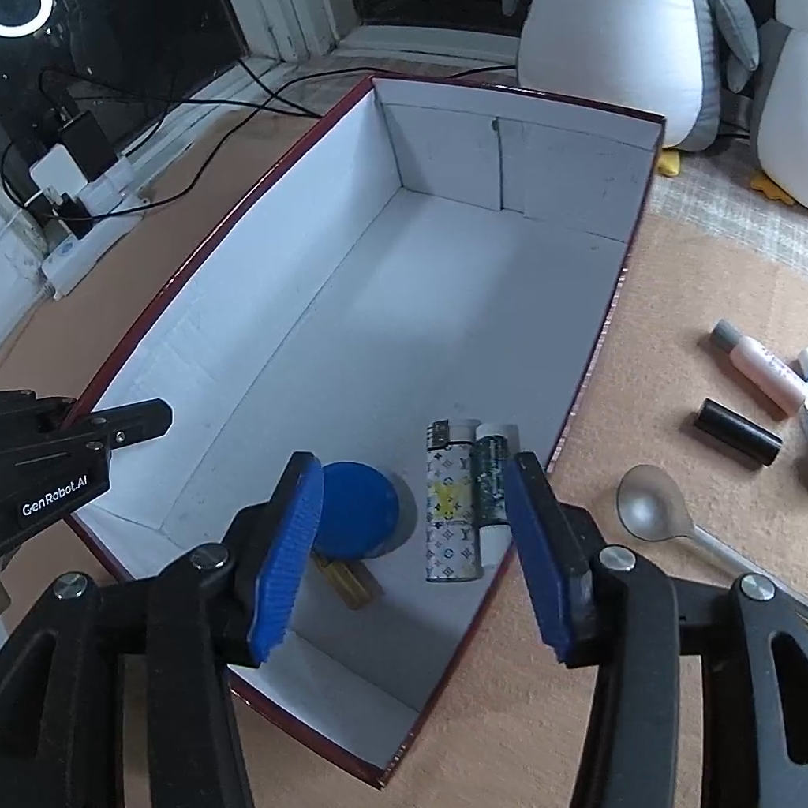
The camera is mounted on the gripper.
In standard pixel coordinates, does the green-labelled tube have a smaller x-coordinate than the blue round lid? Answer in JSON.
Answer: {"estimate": "no"}
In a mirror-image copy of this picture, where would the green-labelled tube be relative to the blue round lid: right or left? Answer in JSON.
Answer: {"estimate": "left"}
